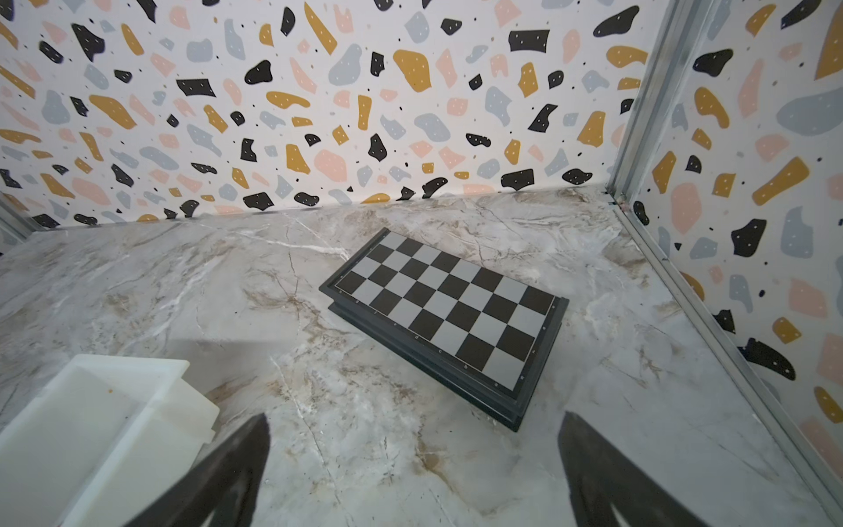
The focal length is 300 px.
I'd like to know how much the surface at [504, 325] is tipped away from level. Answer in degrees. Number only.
1

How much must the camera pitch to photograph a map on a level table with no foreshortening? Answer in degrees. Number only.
46

